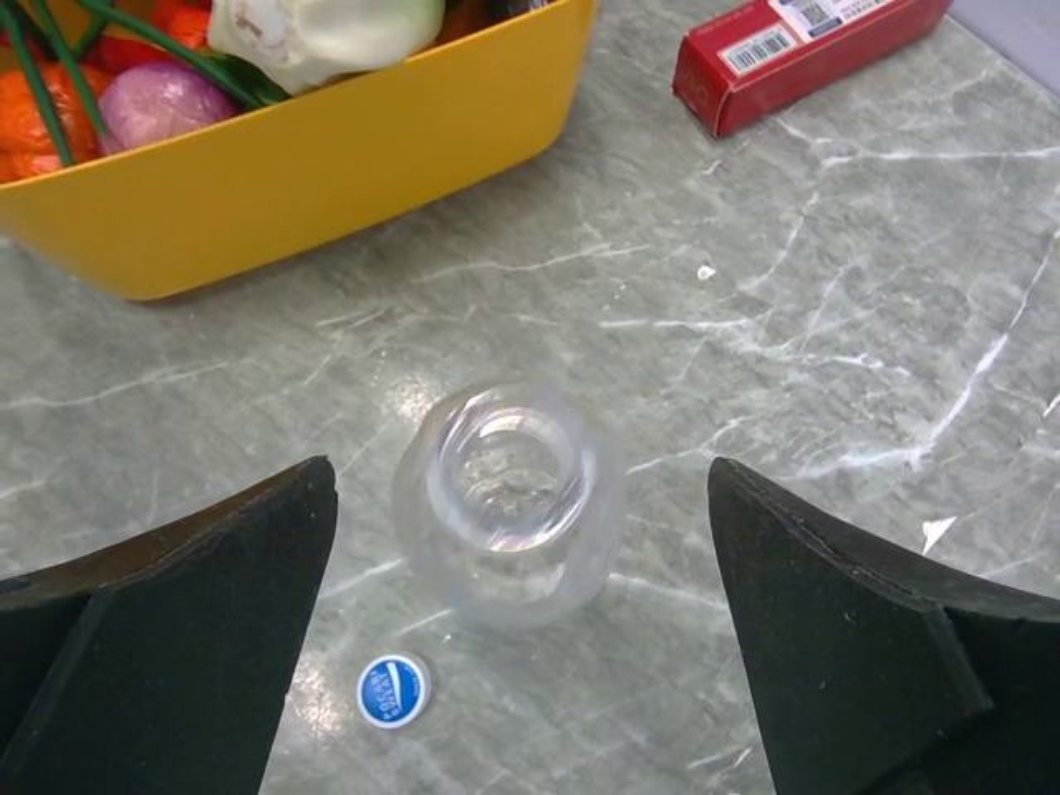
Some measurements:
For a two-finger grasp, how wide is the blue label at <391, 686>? About 2.5 cm
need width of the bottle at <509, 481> About 11.3 cm
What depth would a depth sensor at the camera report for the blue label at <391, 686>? About 27.5 cm
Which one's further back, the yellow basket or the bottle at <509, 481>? The bottle
